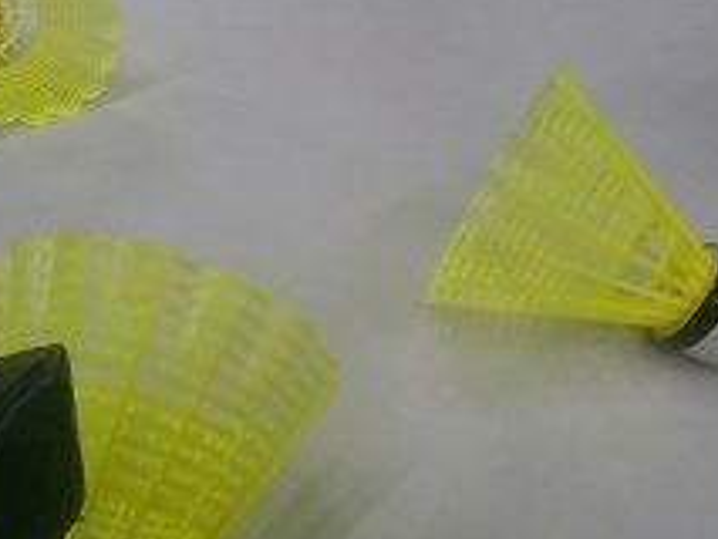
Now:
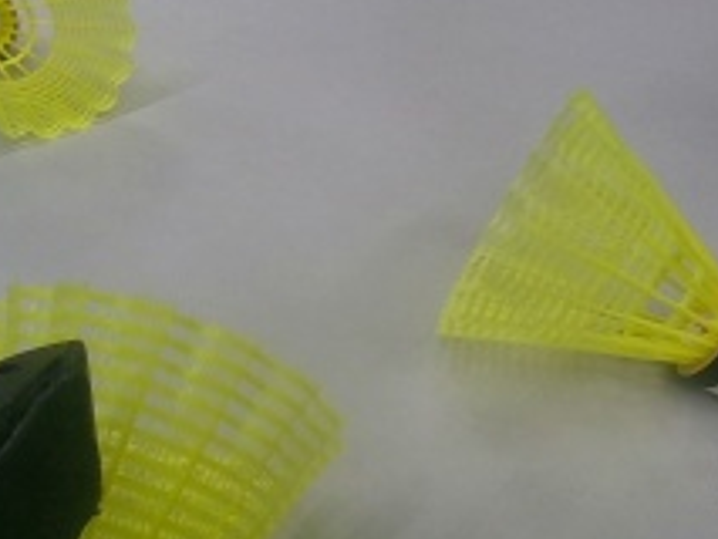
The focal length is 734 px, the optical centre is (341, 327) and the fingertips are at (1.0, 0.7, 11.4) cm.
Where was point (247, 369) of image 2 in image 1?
[247, 309]
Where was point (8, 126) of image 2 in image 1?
out of view
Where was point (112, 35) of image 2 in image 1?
[98, 25]
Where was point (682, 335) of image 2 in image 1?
[658, 297]
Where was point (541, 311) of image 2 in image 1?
[526, 276]
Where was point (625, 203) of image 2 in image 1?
[604, 172]
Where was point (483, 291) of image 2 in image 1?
[471, 256]
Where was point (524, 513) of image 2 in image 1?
[514, 470]
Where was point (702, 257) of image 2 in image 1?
[677, 224]
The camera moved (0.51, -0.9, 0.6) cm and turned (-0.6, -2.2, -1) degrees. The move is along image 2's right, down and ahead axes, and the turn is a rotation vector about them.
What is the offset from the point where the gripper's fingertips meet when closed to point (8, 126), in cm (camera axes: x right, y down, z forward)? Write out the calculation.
Same point in image 1: out of view, so can't triangulate
Estimated depth ≈ 23.1 cm
Right of the camera = (x − centre x) × depth ÷ focal length = (8 − 341) × 23.1 ÷ 734 = -10.5 cm
Down from the camera = (y − centre y) × depth ÷ focal length = (126 − 327) × 23.1 ÷ 734 = -6.3 cm
From the fingertips = (right, down, depth) − fingertips = (-10.5, -6.3, 23.1) − (1.0, 0.7, 11.4) = (-11.5, -7.0, 11.7) cm
Between the fingers? no
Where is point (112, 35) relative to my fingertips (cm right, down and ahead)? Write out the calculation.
Same point in image 1: (98, 25)
Lens distortion: small
Without the rotation = (98, 25) rotated by (0.6, 2.2, 1) degrees = (133, 16)
Shift in x = 133 − 112 = 21 px
Pixels from centre = 133 − 341 = -208 px
Depth = (focal length × move right − pixels from centre × move ahead) ÷ shift = (734 × 0.51 − (-208) × 0.6) ÷ 21 = (374.34 − (-124.8)) ÷ 21 = 499.14 ÷ 21 = 23.8 cm
Right of the camera = (x − centre x) × depth ÷ focal length = (112 − 341) × 23.8 ÷ 734 = -7.4 cm
Down from the camera = (y − centre y) × depth ÷ focal length = (35 − 327) × 23.8 ÷ 734 = -9.5 cm
From the fingertips = (right, down, depth) − fingertips = (-7.4, -9.5, 23.8) − (1.0, 0.7, 11.4) = (-8.4, -10.2, 12.4) cm
Between the fingers? no
